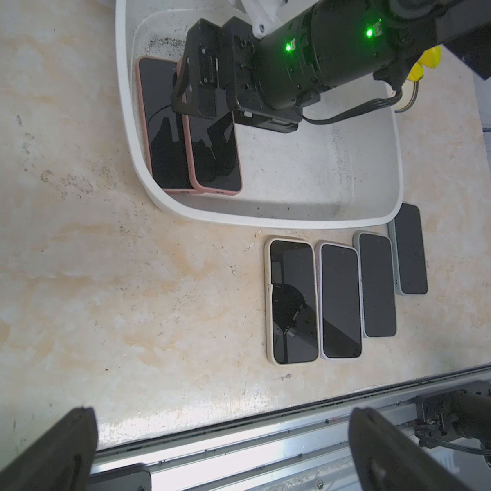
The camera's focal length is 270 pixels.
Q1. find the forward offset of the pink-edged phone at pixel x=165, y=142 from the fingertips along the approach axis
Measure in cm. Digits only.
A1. 26.3

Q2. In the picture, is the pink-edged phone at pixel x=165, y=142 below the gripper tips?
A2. no

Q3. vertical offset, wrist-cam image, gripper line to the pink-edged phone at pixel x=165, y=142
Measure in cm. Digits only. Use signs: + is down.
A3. -5.5

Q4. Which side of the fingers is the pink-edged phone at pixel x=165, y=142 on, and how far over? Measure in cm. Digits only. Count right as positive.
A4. -5.1

